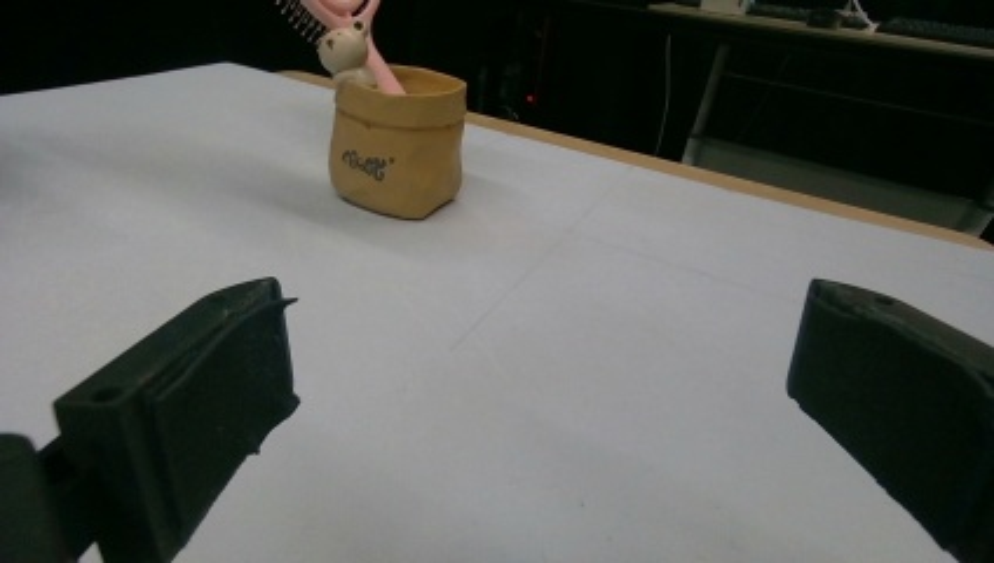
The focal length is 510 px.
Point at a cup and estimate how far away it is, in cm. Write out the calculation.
Pixel: (397, 141)
Opposite edges: (332, 138), (461, 146)
Apparent size = sqrt((461 - 332)**2 + (146 - 138)**2) = 129 px
Real size ~ 7.8 cm
Distance = focal length * real size / apparent size = 510 * 7.8 / 129 = 30.8 cm
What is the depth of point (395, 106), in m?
0.279
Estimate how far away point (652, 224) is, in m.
0.343
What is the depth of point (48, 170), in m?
0.333
